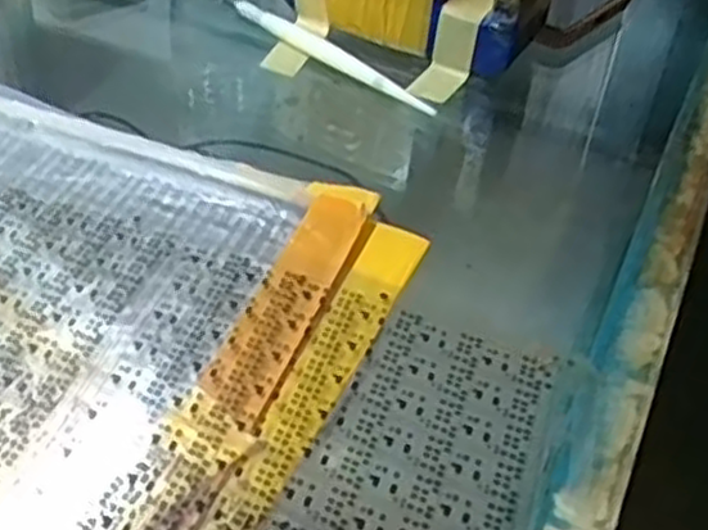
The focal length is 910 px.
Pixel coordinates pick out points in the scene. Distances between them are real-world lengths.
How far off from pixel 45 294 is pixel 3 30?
589mm

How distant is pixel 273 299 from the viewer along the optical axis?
32.6cm

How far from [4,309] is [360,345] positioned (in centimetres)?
12.4

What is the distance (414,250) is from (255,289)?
65 millimetres

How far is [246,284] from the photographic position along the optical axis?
13.06 inches

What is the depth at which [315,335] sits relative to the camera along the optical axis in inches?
12.49

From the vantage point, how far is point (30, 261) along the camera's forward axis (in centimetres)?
32.8

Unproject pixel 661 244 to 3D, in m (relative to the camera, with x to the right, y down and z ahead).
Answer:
(0.121, -0.009, 0.379)

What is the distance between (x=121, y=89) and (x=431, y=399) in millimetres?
611

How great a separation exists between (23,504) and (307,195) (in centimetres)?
16.4

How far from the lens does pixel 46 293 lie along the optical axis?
31.8 centimetres

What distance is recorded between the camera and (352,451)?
28.8 cm

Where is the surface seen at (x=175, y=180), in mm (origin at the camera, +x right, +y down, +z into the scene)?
(-73, -35, 369)

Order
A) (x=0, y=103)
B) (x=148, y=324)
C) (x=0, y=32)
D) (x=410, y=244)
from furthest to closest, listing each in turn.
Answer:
1. (x=0, y=32)
2. (x=0, y=103)
3. (x=410, y=244)
4. (x=148, y=324)

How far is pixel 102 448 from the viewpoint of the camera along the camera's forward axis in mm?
276

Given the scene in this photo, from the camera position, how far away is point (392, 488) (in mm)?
282

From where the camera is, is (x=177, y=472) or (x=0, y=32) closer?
(x=177, y=472)

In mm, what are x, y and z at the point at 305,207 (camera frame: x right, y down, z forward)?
(-20, -23, 363)

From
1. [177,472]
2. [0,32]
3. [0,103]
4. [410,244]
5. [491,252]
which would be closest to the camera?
[177,472]

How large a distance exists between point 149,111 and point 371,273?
0.551 m

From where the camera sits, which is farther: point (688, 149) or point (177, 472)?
point (688, 149)

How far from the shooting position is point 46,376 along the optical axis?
0.956ft
